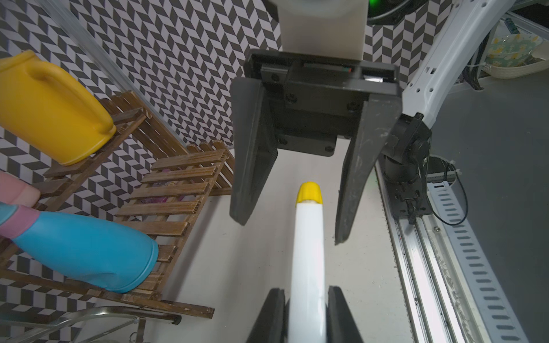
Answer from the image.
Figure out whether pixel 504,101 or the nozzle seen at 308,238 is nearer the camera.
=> The closer one is the nozzle seen at 308,238.
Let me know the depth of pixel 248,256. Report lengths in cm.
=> It's 41.8 centimetres away.
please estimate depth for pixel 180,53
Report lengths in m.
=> 0.624 metres or so.
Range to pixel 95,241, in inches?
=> 9.5 inches from the camera.
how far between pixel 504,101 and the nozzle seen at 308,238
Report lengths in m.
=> The distance is about 0.650 metres.
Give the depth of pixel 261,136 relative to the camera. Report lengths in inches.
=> I'd say 5.1 inches.
